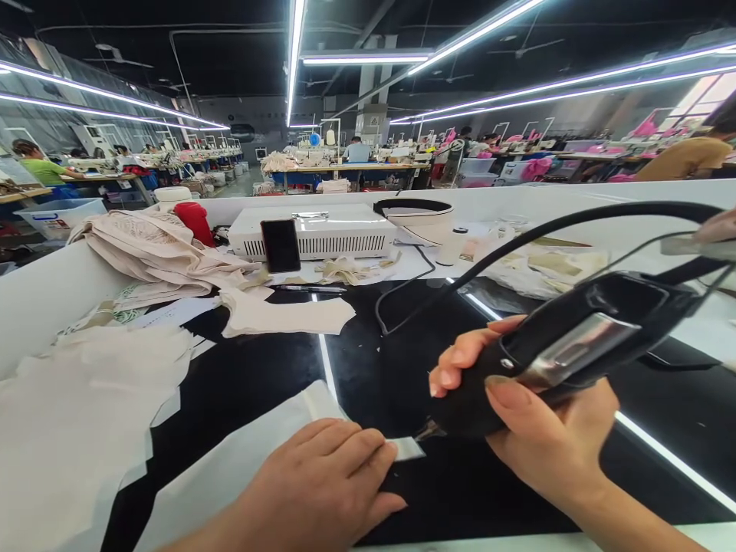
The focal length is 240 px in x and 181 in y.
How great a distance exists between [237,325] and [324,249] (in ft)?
1.071

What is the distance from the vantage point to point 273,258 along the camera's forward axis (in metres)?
0.510

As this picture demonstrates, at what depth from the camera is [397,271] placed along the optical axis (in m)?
0.571

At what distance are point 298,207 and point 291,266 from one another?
0.297m

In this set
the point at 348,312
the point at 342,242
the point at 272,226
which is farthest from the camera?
the point at 342,242

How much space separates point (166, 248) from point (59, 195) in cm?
244.5

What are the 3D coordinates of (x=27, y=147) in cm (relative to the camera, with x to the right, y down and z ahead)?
(-291.3, -150.5, 134.9)

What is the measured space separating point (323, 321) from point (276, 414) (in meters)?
0.176

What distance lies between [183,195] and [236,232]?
0.276 meters

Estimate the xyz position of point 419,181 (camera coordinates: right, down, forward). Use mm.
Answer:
(654, -1731, 3591)

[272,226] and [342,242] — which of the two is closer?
[272,226]

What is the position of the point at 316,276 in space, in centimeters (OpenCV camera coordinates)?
(-11.7, 0.0, 52.7)

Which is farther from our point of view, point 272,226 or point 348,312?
point 272,226

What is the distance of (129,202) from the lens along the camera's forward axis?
102.58 inches

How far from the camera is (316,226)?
560 millimetres

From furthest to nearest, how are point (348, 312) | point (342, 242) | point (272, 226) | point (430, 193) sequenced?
point (430, 193), point (342, 242), point (272, 226), point (348, 312)

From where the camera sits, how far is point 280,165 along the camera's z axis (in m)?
2.628

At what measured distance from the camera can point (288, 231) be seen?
0.498m

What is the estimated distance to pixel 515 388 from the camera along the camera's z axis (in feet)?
0.444

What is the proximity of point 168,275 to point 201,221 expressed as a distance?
0.724 ft

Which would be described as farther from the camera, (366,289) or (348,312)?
(366,289)

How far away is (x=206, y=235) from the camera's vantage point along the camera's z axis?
0.547 meters

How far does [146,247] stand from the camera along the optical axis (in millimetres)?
362
